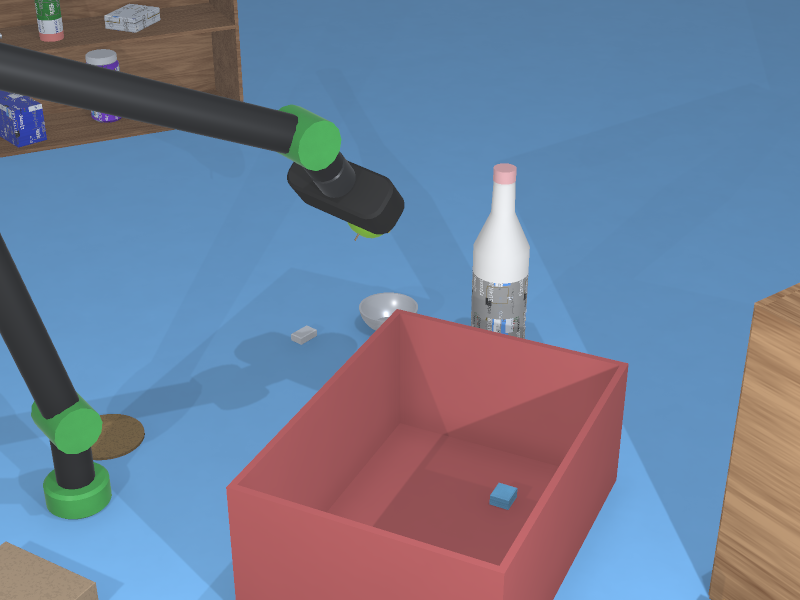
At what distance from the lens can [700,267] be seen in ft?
6.705

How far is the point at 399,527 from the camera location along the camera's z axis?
1.472 meters

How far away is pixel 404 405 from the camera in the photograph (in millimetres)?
1640

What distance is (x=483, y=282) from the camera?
1693 mm

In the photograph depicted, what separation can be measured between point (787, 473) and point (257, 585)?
549mm

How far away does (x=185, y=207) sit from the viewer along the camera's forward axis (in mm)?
2243

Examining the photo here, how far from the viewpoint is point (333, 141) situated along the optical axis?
1.420 metres

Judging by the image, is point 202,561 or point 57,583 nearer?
point 57,583

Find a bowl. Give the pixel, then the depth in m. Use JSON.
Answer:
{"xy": [384, 306], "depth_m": 1.901}

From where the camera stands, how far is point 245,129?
1.365 metres

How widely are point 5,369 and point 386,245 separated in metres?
0.658

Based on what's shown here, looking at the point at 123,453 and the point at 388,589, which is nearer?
the point at 388,589

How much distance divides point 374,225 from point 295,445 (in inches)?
11.85

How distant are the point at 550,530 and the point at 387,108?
153.4 cm

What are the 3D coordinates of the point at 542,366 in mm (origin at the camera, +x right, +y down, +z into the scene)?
(172, 80, 1517)

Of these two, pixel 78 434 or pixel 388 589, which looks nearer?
pixel 388 589

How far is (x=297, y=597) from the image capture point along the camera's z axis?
129.8 centimetres

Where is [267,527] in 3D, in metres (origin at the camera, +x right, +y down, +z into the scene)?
(-0.134, 0.229, 1.270)
